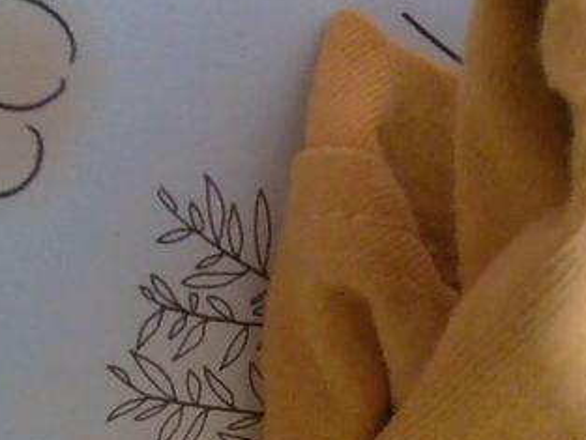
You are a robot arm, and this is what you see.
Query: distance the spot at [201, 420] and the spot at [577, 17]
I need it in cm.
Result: 5.5 centimetres.
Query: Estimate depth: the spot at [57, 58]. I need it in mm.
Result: 61 millimetres.
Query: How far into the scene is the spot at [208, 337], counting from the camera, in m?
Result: 0.076 metres.
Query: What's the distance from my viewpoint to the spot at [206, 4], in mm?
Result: 67 millimetres.
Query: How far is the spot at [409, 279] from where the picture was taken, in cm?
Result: 7.8 centimetres.
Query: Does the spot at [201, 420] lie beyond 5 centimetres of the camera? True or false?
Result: True.
